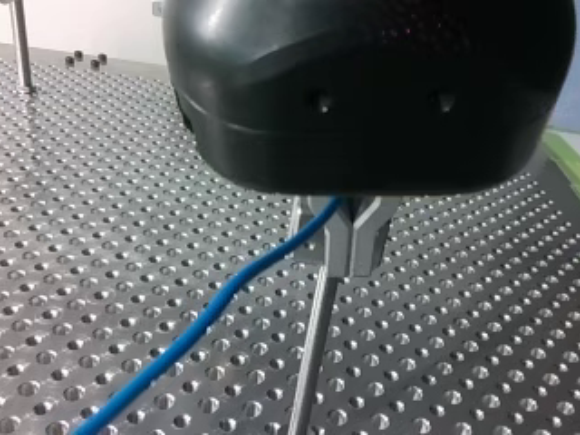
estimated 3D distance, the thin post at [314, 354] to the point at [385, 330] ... 5 in
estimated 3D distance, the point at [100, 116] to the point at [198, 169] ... 6 in
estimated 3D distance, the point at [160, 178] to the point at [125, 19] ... 15 in
